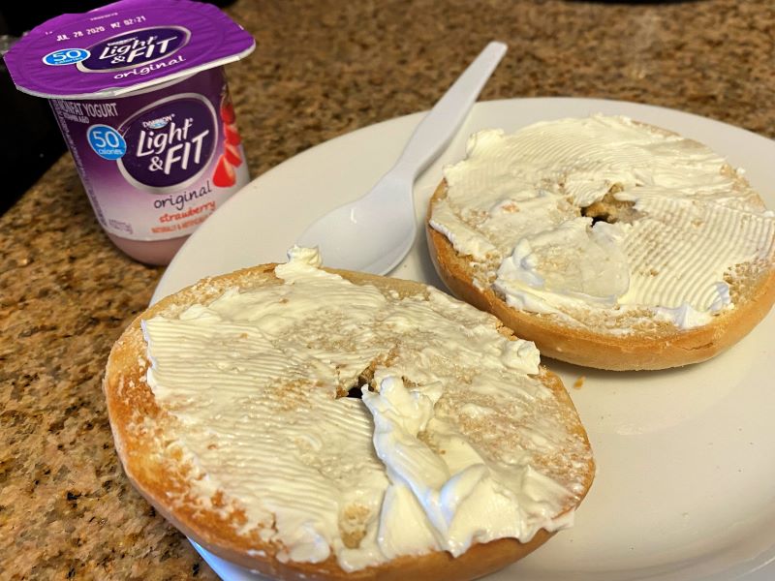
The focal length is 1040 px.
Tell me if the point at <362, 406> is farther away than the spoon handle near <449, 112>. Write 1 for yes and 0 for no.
0

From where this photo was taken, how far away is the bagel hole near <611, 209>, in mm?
Around 277 millimetres.

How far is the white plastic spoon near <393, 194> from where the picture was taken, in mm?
Around 301 millimetres.

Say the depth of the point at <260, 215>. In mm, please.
Around 295 millimetres.

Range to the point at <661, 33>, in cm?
Around 41.5 centimetres.

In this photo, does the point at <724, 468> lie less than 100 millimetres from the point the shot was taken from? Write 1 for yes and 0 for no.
0

